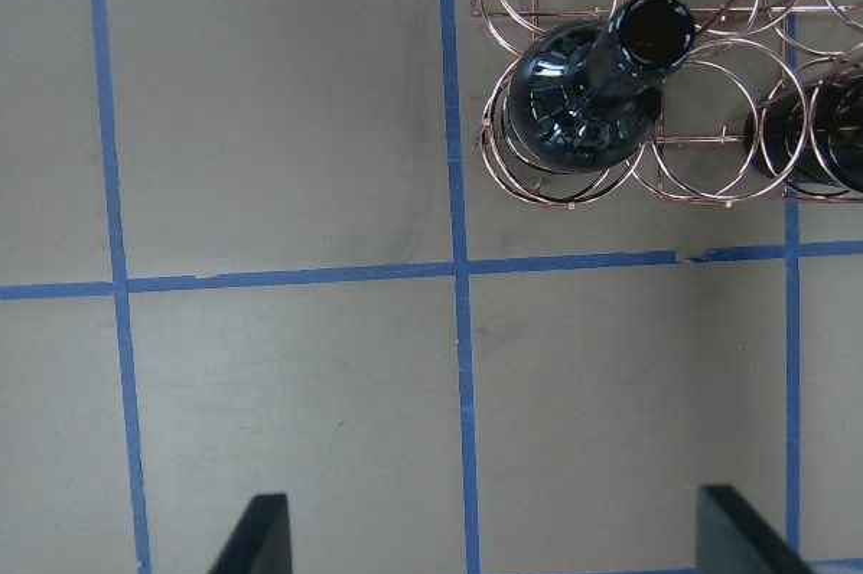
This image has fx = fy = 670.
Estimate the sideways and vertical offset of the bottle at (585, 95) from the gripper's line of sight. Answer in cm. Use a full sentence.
Lining the jaws up with the bottle at (585, 95) requires a translation of 4.8 cm right and 11.5 cm up.
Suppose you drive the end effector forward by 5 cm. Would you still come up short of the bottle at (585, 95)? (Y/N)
Y
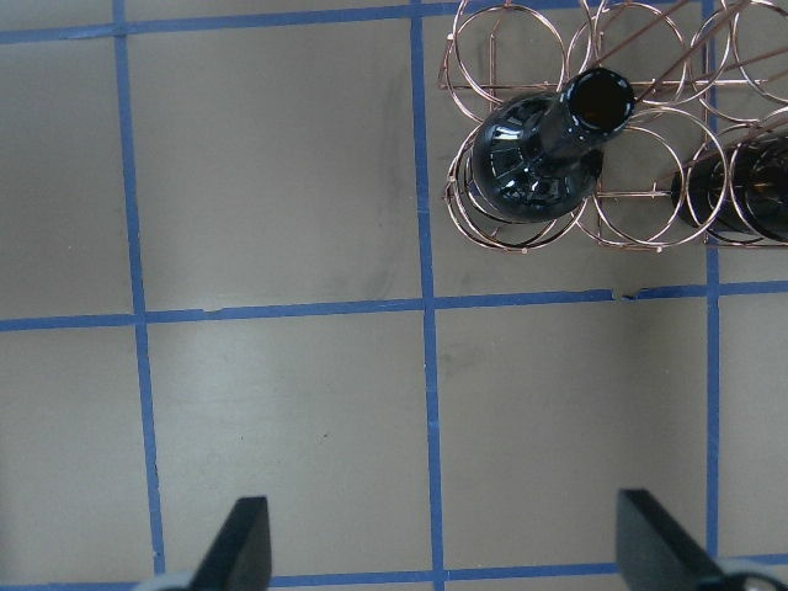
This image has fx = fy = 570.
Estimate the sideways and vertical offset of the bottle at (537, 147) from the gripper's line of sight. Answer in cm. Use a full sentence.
Lining the jaws up with the bottle at (537, 147) requires a translation of 5.5 cm right and 11.9 cm up.
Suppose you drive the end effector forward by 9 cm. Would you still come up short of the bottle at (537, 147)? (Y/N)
Y
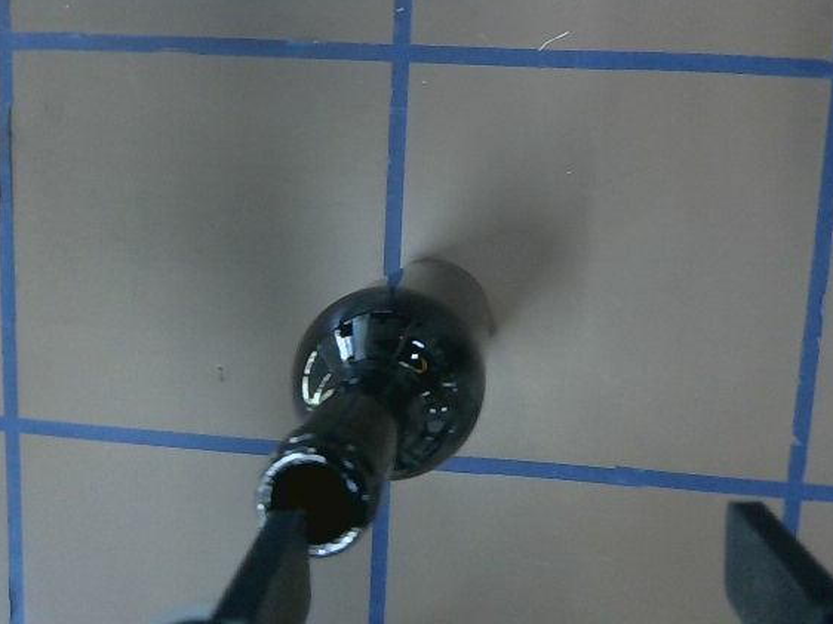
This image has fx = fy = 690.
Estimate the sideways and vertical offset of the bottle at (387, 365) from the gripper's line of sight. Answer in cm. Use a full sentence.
Lining the jaws up with the bottle at (387, 365) requires a translation of 3.7 cm left and 1.9 cm up.
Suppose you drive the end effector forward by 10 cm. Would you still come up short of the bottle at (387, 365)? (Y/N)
N
